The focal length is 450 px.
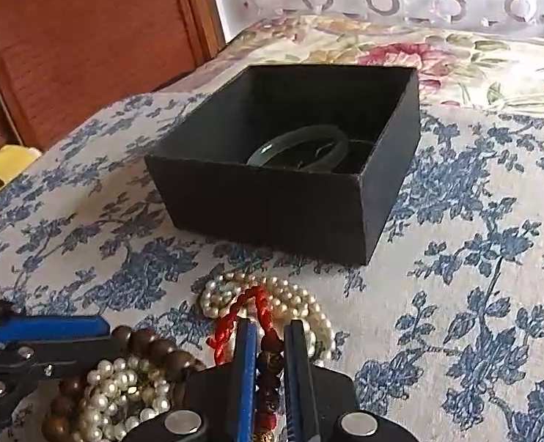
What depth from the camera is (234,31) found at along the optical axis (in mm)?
2349

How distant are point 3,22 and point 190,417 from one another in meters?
1.028

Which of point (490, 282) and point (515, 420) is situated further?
point (490, 282)

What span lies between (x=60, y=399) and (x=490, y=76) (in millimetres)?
1119

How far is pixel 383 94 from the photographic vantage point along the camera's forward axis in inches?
11.18

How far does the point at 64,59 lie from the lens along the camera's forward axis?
3.205ft

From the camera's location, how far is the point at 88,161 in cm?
39.4

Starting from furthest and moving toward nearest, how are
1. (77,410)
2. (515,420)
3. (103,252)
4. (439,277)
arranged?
(103,252) > (439,277) > (77,410) > (515,420)

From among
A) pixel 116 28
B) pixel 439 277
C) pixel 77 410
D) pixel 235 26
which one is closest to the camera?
pixel 77 410

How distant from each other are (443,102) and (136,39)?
0.845 metres

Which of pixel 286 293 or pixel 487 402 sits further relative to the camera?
pixel 286 293

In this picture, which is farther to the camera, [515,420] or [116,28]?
[116,28]

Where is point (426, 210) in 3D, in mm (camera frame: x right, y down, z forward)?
(88, -6, 248)

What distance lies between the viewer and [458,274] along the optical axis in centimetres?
20.9

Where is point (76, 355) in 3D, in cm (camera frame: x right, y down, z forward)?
(-8.9, 6.1, 18.5)

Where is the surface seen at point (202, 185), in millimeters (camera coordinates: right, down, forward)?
(-37, -19, 239)

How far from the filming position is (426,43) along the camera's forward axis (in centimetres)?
118.6

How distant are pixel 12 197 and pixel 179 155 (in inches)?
8.61

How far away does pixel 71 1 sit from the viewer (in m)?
0.951

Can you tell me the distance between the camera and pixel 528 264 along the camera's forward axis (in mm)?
201

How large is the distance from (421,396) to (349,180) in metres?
0.096

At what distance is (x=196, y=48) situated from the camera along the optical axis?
141.5cm

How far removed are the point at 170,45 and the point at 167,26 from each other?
6.2 centimetres
